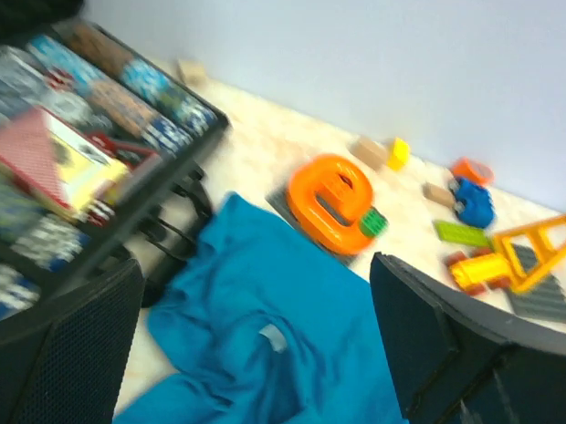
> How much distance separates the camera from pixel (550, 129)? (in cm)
66
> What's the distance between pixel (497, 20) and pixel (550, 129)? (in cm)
24
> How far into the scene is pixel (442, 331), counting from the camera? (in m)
0.10
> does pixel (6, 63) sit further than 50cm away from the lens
no
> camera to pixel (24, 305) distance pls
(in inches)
10
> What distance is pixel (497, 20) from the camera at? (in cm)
51
